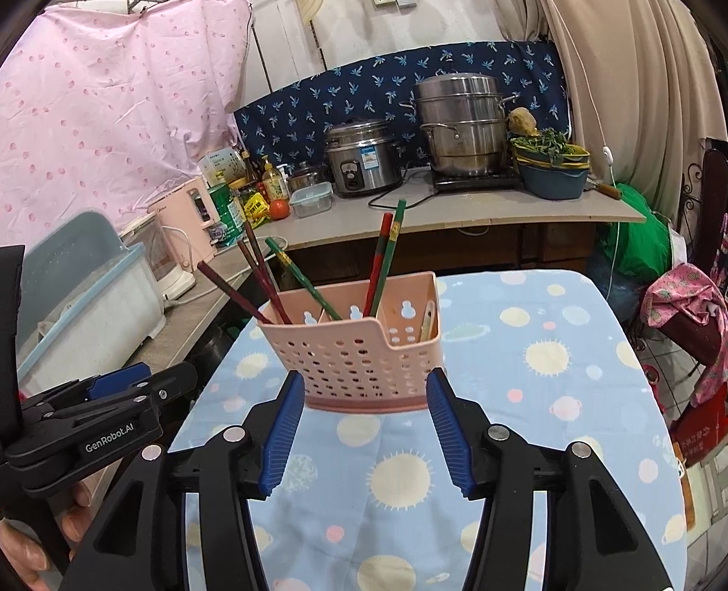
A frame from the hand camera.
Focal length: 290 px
Operator: what's the real distance pixel (148,308) to pixel (185,190)
Answer in inches.
Robot: 15.1 inches
Operator: Please report the distance between the lens and the pale utensil located at (428,320). Answer in inches.
Robot: 12.1 inches
Operator: Need depth of pixel (600,185) from the camera. Answer in inches.
Robot: 25.9 inches
Operator: Which is closer: pixel (148,308), pixel (270,104)?
Robot: pixel (148,308)
Operator: How distant is the pale utensil located at (428,320) from pixel (600,185) (inches)?
Robot: 33.9 inches
Operator: Please compute the straight-line distance between pixel (304,300) and pixel (270,104). Answer in inches.
Robot: 46.1 inches
Operator: Tell me how far into the scene pixel (226,106) sits, measured from the camera. Answer in inches.
Robot: 39.8 inches
Operator: Range to pixel (297,111) (inches)?
Robot: 42.1 inches
